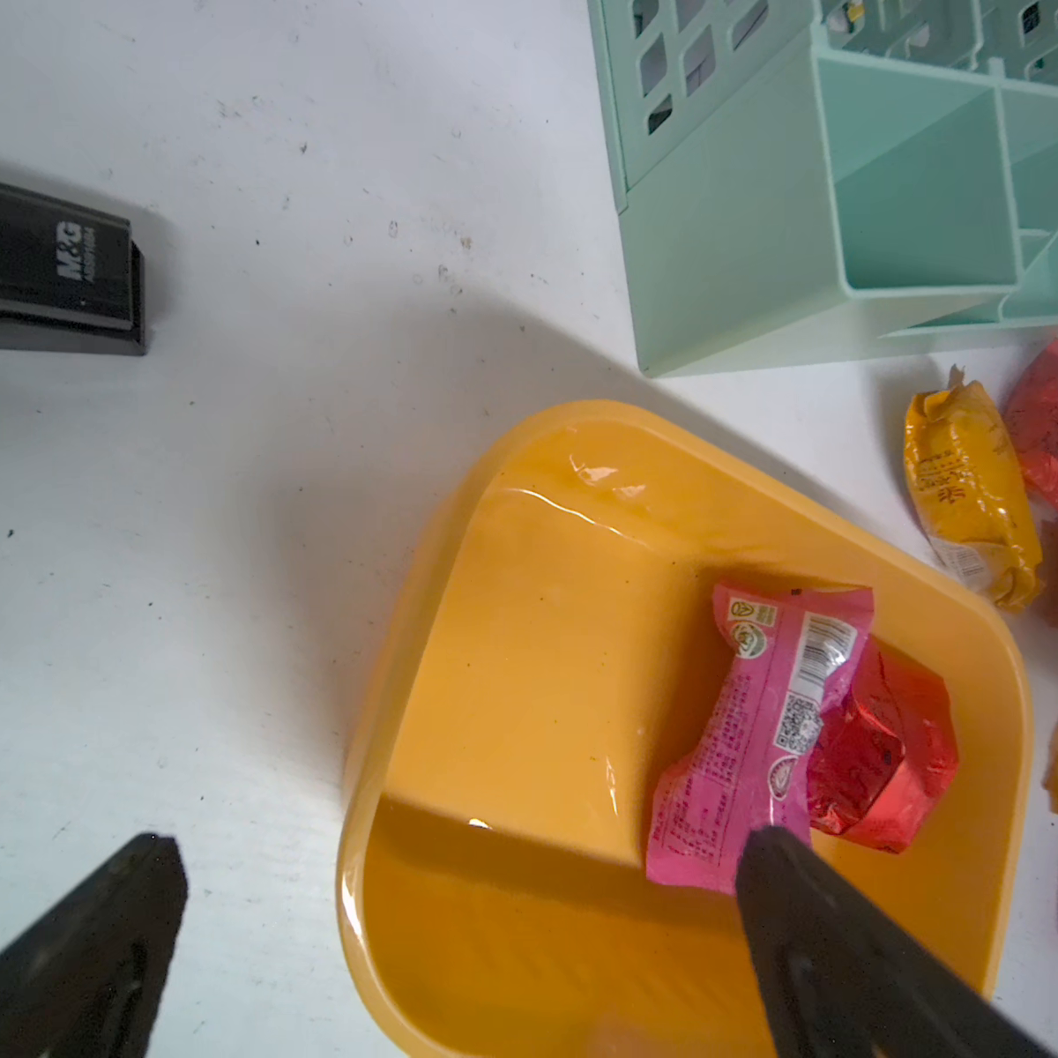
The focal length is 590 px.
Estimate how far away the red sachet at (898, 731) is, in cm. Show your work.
Actual size ≈ 6.7 cm
Endpoints: (841, 836), (932, 672)
Apparent size = √((932 - 841)² + (836 - 672)²) = 188 px
Depth = focal length × actual size / apparent size = 590 × 6.7 / 188 = 21.0 cm
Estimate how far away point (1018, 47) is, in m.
0.243
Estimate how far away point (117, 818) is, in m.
0.172
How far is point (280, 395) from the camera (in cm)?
19.2
